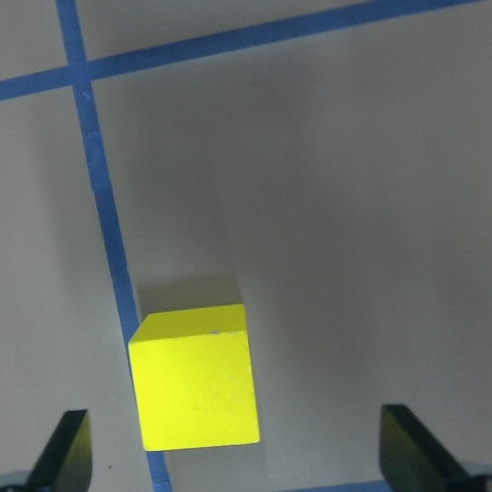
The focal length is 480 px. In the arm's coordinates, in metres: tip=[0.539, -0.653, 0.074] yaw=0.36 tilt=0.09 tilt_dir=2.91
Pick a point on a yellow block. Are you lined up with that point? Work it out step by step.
Yellow block: at (191, 366)
Spot straight below the gripper: (233, 379)
Gap right in the image ≈ -0.018 m
Gap up in the image ≈ 0.006 m
Image right, in the arm's axes = (cos(yaw), sin(yaw)) = (cos(0.36), sin(0.36)) = (0.936, 0.352)
Image up, in the arm's axes = (-sin(yaw), cos(yaw)) = (-0.352, 0.936)
Move = gap right × image right + gap up × image up = -0.018 × (0.936, 0.352) + 0.006 × (-0.352, 0.936) = (-0.019, -0.001) m
Goal = tip + move = (0.539, -0.653) + (-0.019, -0.001) = (0.520, -0.654) m
Length of the move = √((-0.019)² + (-0.001)²) = 0.019 m
Lined up (within 0.02 m)? 0.019 < 0.02, so yes
